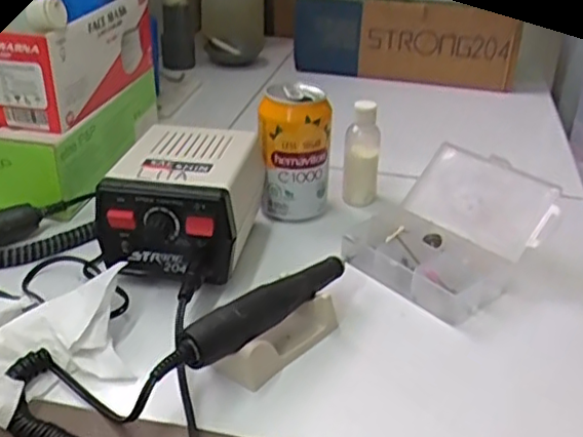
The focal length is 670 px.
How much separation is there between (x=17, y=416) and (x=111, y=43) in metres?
0.367

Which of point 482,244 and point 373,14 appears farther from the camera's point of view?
point 373,14

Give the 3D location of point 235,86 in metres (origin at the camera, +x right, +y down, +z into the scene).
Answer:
(-0.083, -0.197, 0.993)

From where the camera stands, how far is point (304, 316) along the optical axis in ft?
1.521

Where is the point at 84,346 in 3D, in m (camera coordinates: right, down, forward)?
(-0.134, 0.083, 0.430)

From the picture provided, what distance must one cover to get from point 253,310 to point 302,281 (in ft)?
0.160

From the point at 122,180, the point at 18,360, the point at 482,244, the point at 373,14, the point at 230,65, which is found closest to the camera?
the point at 18,360

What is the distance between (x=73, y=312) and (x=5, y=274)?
0.113 metres

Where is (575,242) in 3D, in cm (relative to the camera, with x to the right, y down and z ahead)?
(22.6, 1.9, 53.1)

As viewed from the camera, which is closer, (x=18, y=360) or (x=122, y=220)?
(x=18, y=360)

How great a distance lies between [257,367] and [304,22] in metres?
0.620

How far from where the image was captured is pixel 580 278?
21.16 inches

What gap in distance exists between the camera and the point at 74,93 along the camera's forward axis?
57.1 cm

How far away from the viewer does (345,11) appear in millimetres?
892

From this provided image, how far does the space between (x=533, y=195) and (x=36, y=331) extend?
375 millimetres

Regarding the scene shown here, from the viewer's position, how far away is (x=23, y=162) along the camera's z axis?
56.4 cm

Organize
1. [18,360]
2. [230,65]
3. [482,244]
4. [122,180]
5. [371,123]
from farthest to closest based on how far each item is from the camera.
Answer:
1. [230,65]
2. [371,123]
3. [482,244]
4. [122,180]
5. [18,360]

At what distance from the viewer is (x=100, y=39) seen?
0.598 meters

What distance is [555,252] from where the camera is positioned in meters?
0.524

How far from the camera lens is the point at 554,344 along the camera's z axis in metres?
0.503

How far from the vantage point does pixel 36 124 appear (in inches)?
22.36

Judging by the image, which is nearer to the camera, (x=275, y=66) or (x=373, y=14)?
(x=373, y=14)

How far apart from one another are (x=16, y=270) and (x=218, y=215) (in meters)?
0.175
